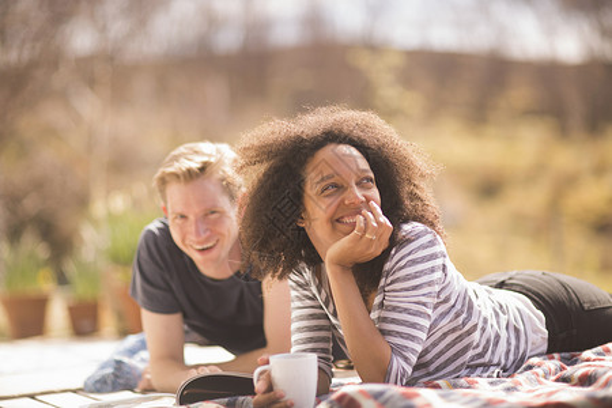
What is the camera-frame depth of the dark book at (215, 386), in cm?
209.6
